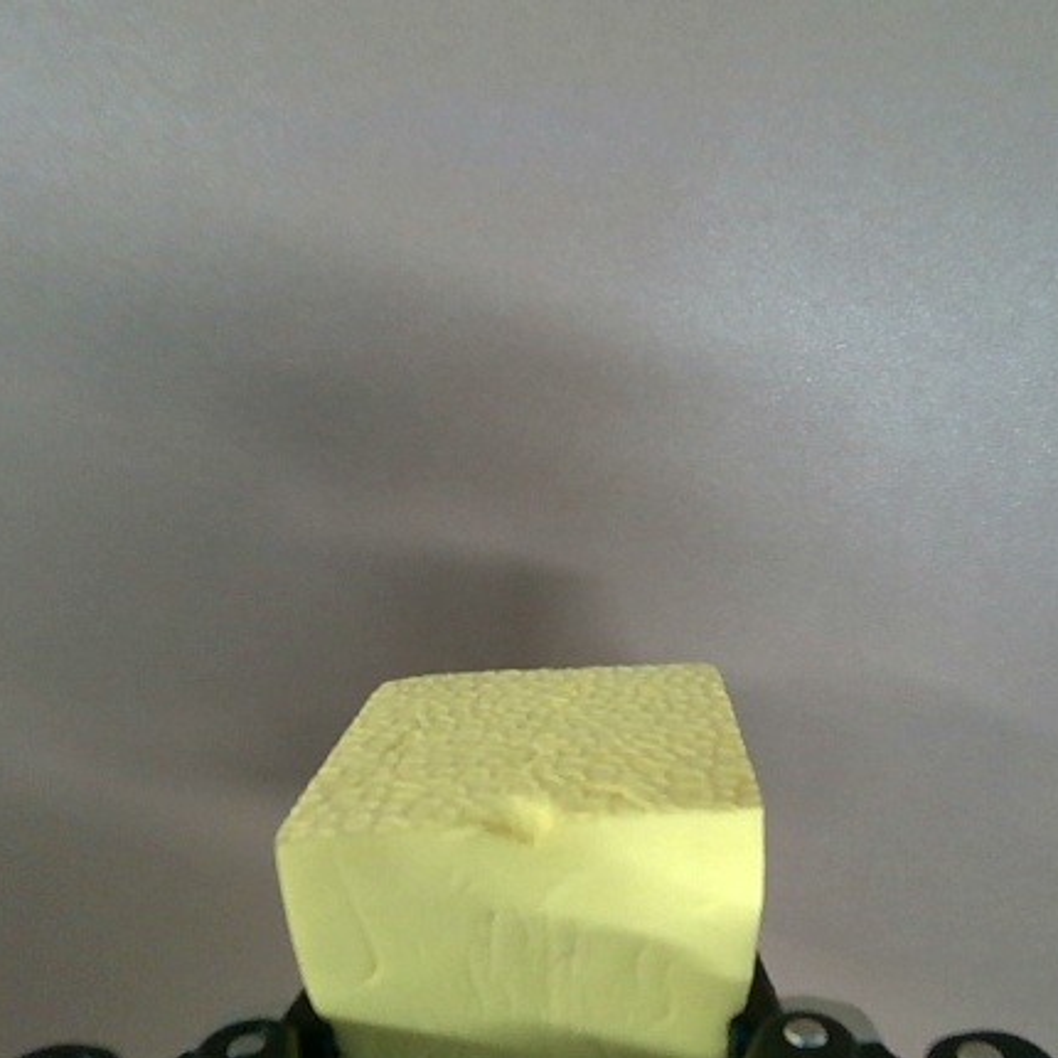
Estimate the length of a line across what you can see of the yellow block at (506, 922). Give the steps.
Actual span ≈ 5.5 cm
Opposite edges: (289, 922), (759, 922)
Span in the image = 759 − 289 = 470 px
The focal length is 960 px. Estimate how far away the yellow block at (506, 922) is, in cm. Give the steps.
Depth = focal length × actual span ÷ span in the image = 960 × 5.5 ÷ 470 = 11.2 cm
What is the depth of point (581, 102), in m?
0.216
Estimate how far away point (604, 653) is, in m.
0.247
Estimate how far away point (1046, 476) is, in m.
0.229
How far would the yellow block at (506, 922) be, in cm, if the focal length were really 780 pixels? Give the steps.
Depth = focal length × actual span ÷ span in the image = 780 × 5.5 ÷ 470 = 9.1 cm
